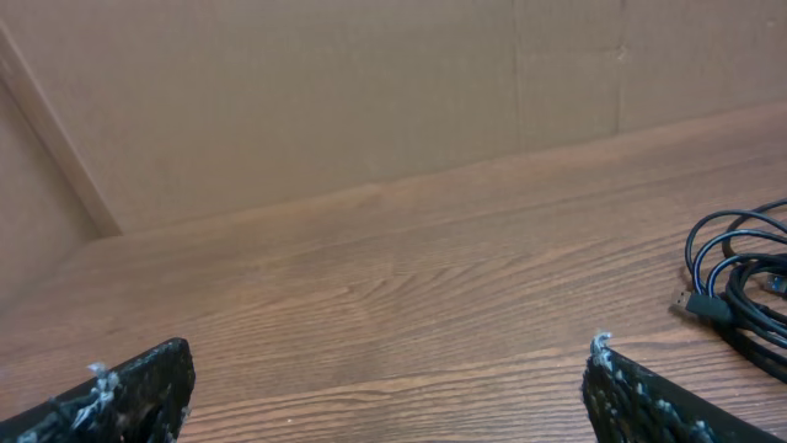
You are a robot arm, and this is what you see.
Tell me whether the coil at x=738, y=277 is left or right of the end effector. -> right
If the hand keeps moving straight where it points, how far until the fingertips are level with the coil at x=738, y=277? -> 16.1 cm
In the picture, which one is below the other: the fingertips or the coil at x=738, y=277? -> the fingertips
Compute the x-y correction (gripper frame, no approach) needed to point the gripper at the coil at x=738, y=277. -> right by 24.0 cm, down by 8.4 cm
